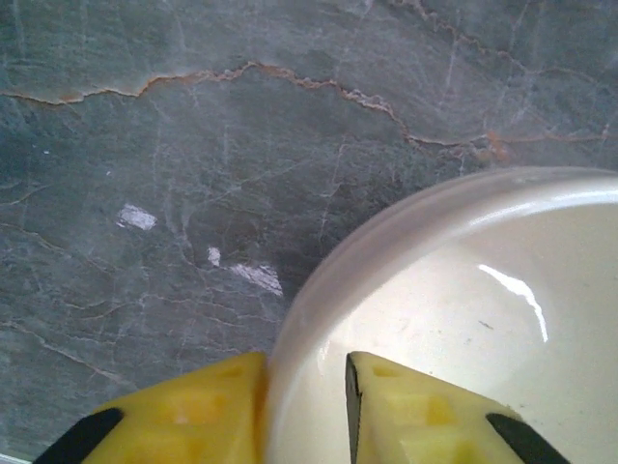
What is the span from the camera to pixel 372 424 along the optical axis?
0.064 metres

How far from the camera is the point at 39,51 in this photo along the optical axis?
3.97 inches

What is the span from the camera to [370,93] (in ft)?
0.359

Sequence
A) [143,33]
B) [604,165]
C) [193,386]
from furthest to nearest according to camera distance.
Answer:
[604,165]
[143,33]
[193,386]

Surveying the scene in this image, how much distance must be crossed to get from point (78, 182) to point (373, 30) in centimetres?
9.6

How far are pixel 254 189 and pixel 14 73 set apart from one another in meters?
0.072

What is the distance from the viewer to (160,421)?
66 millimetres

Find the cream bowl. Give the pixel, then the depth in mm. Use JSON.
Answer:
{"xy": [463, 318], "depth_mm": 125}

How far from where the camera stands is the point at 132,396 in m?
0.071

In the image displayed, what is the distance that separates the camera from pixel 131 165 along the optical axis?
4.43 inches

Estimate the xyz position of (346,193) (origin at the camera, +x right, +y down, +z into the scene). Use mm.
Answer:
(13, -12, 119)

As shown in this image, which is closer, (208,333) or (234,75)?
(234,75)

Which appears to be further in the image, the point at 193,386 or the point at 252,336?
the point at 252,336

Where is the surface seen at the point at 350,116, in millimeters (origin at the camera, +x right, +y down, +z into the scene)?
(13, -34, 111)

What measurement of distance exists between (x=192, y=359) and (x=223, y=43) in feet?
0.345

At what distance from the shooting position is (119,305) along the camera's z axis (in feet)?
0.422

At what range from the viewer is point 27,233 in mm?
118

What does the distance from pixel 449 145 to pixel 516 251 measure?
0.038 m
